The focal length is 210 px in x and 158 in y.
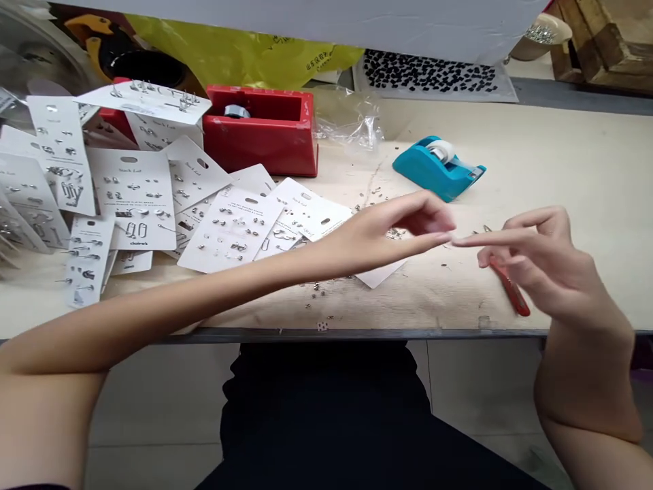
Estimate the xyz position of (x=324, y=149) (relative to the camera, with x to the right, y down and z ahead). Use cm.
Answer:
(-0.2, -19.2, 32.5)

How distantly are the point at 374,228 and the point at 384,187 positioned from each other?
197mm

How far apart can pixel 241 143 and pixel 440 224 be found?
0.817 ft

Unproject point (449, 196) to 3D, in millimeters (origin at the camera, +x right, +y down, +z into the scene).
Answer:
(176, -92, 292)

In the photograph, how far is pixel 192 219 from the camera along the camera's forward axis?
25.8 centimetres

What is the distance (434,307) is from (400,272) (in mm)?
71

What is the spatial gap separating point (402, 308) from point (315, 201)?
0.209 meters

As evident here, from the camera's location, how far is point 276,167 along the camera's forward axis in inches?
12.00

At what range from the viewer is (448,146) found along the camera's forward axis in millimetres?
261

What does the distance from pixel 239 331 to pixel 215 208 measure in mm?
188

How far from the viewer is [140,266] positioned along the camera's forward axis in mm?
249

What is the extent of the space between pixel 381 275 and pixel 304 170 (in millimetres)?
216

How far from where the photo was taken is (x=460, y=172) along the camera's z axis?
26.8 centimetres

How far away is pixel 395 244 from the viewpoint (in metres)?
0.152

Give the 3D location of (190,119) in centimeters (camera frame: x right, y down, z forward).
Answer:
(-11.2, -13.9, 18.8)

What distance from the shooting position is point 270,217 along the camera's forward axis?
0.849 feet

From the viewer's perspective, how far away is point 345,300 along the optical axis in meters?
0.266

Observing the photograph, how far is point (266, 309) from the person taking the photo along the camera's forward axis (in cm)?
26.1
